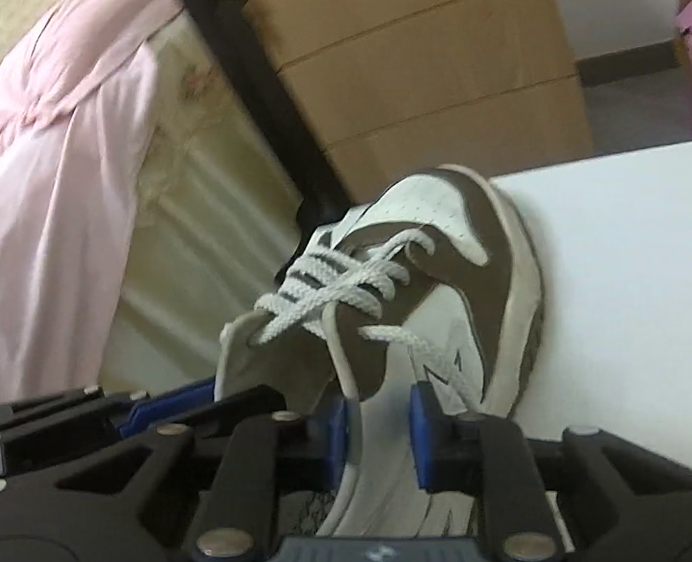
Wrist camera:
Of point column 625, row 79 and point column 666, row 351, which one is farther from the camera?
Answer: Point column 625, row 79
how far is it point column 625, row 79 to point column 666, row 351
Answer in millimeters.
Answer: 1020 millimetres
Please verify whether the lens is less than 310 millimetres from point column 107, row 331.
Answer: No
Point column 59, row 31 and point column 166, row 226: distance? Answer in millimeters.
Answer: 344 millimetres
